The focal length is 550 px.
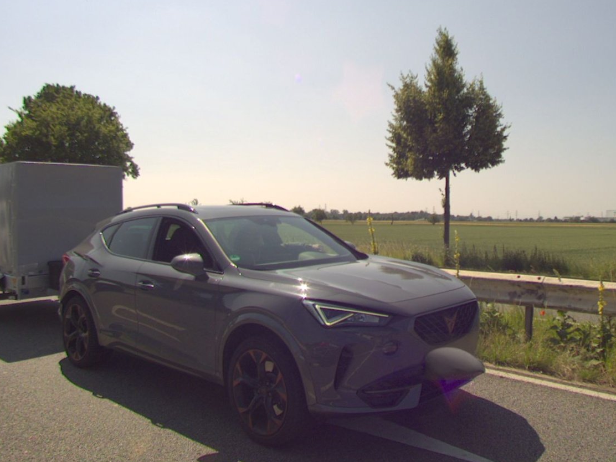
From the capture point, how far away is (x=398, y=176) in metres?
24.5

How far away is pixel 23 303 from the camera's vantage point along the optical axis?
9322 mm

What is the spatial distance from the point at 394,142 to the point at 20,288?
18.6m

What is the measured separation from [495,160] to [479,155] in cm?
196

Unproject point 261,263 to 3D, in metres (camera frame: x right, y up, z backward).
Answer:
(-0.37, -0.25, -4.46)

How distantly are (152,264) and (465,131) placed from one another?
64.8ft

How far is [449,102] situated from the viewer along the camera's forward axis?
71.3 feet

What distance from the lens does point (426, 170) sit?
22.2 metres

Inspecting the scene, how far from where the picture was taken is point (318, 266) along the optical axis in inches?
169

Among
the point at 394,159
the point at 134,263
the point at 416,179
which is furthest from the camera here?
the point at 394,159

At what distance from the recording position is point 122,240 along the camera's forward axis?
199 inches

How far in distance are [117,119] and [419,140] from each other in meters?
32.4

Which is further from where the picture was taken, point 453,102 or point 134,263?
point 453,102

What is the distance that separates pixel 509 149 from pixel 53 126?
35438 mm

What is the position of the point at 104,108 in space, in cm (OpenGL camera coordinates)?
(-1797, 1061, -4977)

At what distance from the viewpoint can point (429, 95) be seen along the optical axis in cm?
2212

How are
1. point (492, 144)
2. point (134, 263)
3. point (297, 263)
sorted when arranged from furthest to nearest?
point (492, 144) → point (134, 263) → point (297, 263)

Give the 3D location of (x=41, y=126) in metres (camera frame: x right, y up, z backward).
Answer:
(-20.35, 7.90, -43.40)

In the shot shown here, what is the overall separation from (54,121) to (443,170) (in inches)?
1352

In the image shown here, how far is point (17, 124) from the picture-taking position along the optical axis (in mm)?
46270

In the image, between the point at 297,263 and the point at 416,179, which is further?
the point at 416,179

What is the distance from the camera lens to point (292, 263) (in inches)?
168
